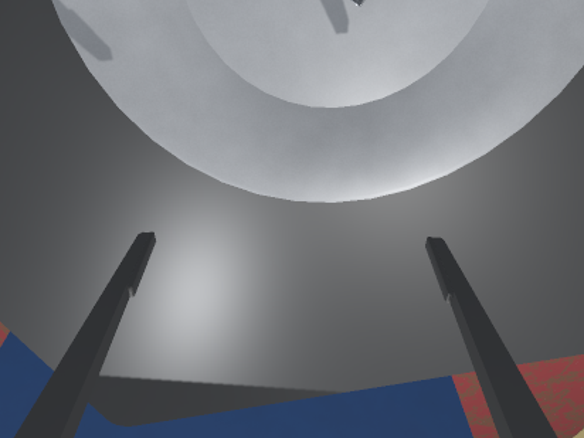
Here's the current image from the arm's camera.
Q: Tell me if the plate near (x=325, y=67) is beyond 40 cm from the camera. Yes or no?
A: no
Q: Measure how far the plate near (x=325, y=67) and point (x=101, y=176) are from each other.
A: roughly 13.8 cm
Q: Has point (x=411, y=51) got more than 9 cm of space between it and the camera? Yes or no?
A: yes
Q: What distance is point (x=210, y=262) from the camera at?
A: I'd estimate 28.1 cm.
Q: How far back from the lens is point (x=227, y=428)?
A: Looks like 51.9 cm.
